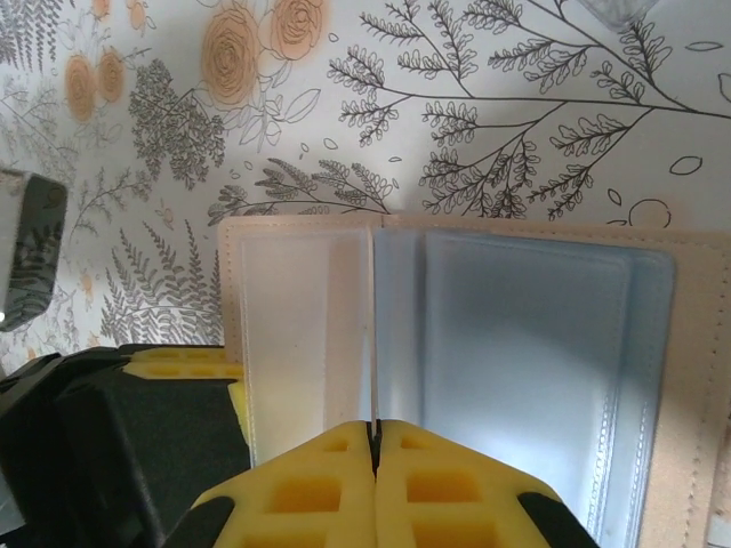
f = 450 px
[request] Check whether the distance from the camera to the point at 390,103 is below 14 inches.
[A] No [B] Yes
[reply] [B]
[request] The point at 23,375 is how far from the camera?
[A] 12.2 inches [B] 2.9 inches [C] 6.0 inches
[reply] [C]
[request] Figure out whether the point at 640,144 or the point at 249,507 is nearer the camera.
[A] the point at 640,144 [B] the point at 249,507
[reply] [B]
